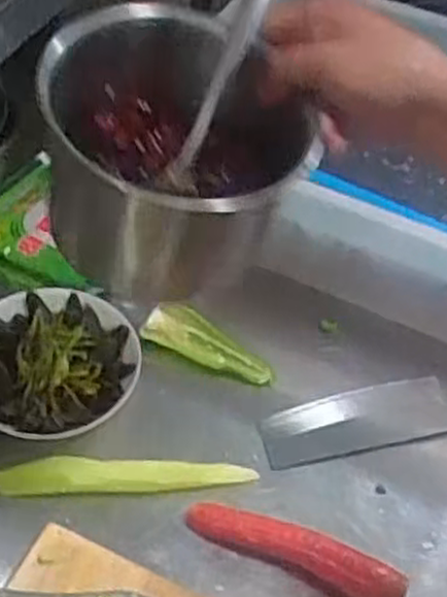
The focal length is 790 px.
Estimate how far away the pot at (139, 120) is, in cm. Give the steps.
Opposite edges: (152, 2), (152, 309)
Physical span ~ 18.1 cm
Span in the image = 309 - 2 = 307 px
Distance from the camera = focal length * physical span / span in the image = 790 * 18.1 / 307 = 46.6 cm
